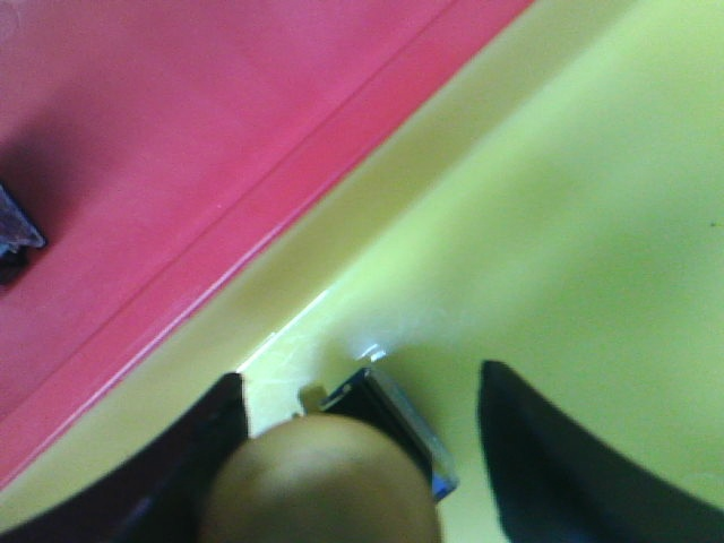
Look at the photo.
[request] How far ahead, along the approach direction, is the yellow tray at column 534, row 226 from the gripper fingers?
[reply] roughly 50 millimetres
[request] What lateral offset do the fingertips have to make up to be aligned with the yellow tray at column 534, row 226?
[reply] right 45 millimetres
